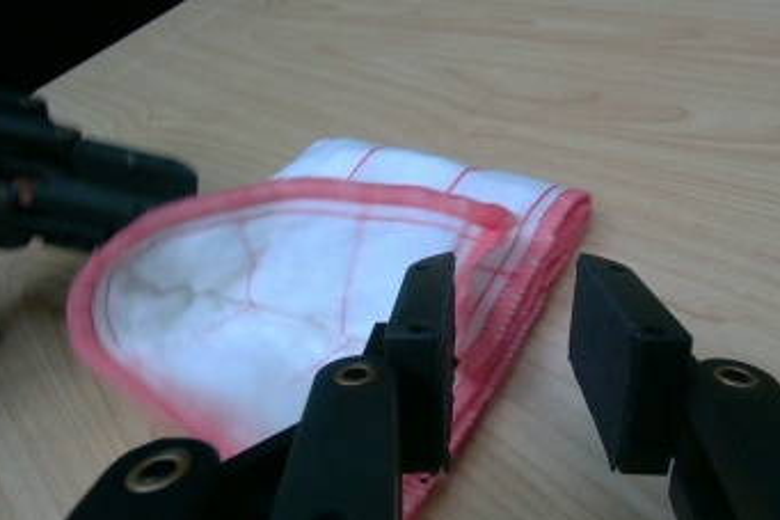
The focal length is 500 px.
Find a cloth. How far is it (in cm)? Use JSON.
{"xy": [239, 289], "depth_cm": 17.1}
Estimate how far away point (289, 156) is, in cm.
27.0
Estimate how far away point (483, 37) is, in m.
0.302
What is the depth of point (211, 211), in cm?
16.7
